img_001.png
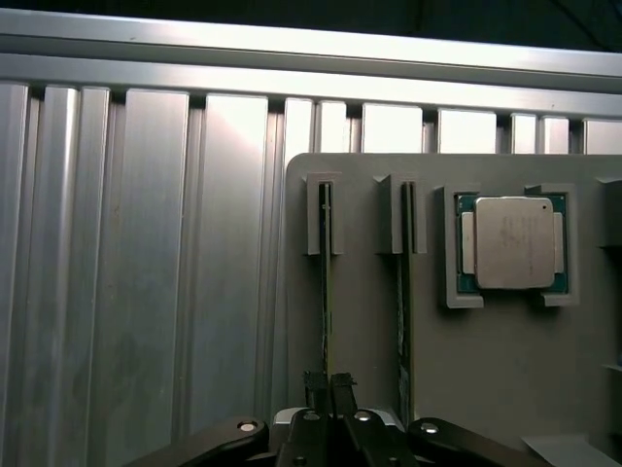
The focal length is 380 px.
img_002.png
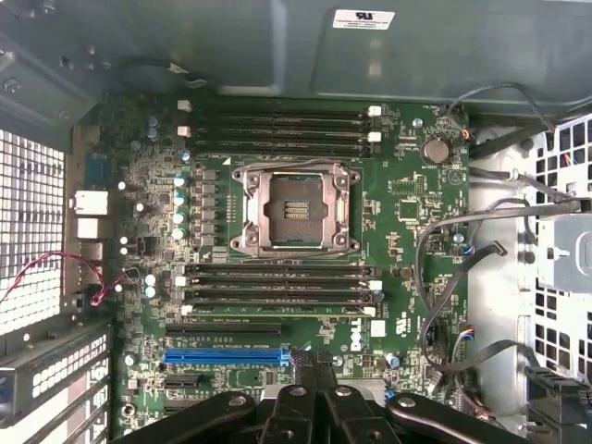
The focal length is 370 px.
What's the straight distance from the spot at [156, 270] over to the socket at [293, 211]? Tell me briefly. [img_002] About 4.8 in.
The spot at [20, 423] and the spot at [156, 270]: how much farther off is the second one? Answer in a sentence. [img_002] My estimate is 4.1 in.
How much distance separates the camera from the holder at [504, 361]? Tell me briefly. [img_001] About 7.4 in.
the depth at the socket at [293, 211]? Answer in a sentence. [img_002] Its depth is about 11.7 in.
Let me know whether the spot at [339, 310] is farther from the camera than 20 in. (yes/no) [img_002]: no
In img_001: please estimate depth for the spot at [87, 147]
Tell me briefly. Looks like 7.5 in.
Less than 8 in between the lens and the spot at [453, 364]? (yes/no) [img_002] no
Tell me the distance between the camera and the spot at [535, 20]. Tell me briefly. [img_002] Looks like 7.6 in.
